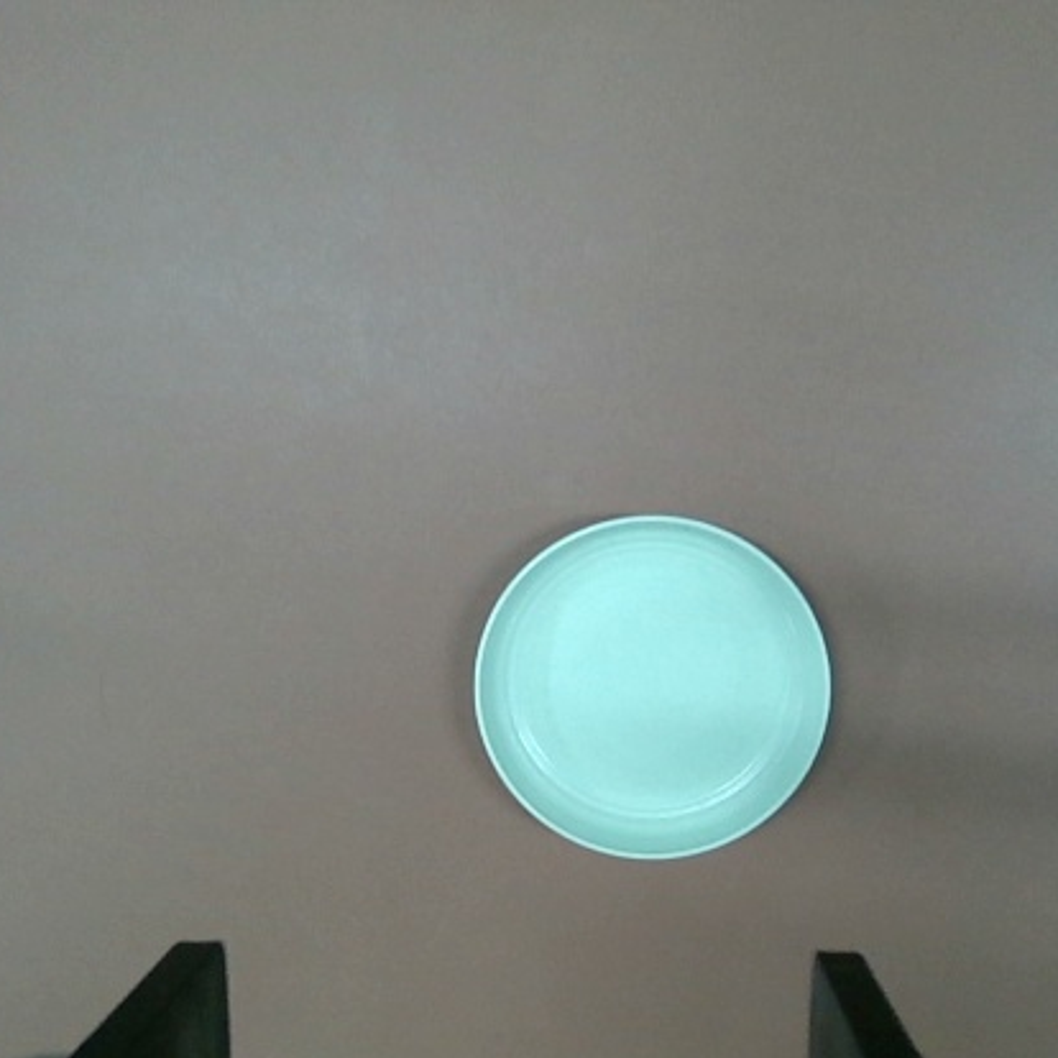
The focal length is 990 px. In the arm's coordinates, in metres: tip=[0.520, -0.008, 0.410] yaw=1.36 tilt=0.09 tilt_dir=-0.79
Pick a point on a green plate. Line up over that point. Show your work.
Green plate: pixel (652, 686)
Going straight down, the gripper lands at: (604, 613)
Error right in the image ~ 0.027 m
Error up in the image ~ -0.043 m
Image right, in the arm's axes = (cos(yaw), sin(yaw)) = (cos(1.36), sin(1.36)) = (0.209, 0.978)
Image up, in the arm's axes = (-sin(yaw), cos(yaw)) = (-0.978, 0.209)
Move = error right * image right + error up * image up = 0.027 * (0.209, 0.978) + (-0.043) * (-0.978, 0.209) = (0.048, 0.017) m
Target = tip + move = (0.520, -0.008) + (0.048, 0.017) = (0.568, 0.009) m
Distance to move = sqrt(0.048**2 + 0.017**2) = 0.051 m
Already lined up (within 0.02 m)? 0.051 >= 0.02, so no
